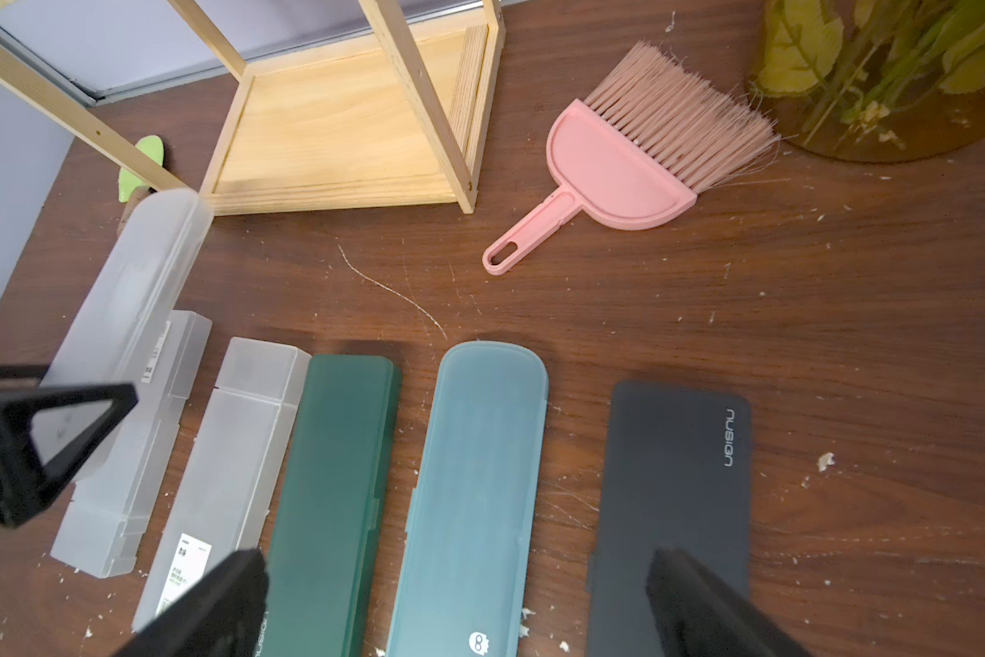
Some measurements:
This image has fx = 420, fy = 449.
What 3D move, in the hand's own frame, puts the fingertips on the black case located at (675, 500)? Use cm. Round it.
The TCP reaches the black case located at (675, 500) after a tool-frame translation of 12cm to the right, 8cm down and 10cm forward.
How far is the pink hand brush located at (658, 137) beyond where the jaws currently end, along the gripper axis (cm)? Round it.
27cm.
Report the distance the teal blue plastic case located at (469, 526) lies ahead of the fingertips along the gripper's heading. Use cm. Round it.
Something like 12cm.
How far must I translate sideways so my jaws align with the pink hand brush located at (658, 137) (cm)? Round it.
My estimate is 16cm to the right.
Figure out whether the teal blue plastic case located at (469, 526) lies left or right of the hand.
My answer: right.
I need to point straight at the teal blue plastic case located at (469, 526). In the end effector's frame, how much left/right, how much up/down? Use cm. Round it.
It's 2cm to the right and 12cm down in the gripper's frame.
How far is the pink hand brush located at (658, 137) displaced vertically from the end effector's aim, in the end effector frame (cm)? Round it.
Looks like 7cm up.
